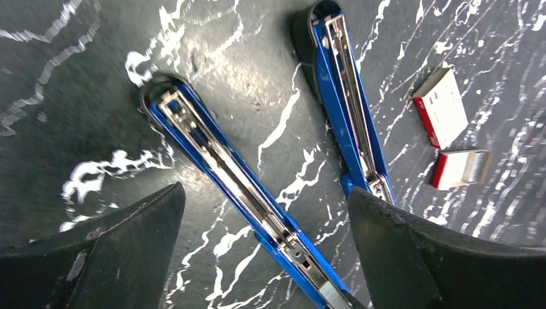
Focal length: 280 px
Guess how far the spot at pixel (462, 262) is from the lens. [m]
Maybe 0.061 m.
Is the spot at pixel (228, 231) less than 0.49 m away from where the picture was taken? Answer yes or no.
yes
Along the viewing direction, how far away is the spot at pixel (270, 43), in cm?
I'd say 18.1 cm.
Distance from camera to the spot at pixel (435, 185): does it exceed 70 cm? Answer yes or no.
no
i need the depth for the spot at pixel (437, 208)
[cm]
It's roughly 32.1 cm from the lens.
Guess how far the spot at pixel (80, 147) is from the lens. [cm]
Depth: 15.6 cm.
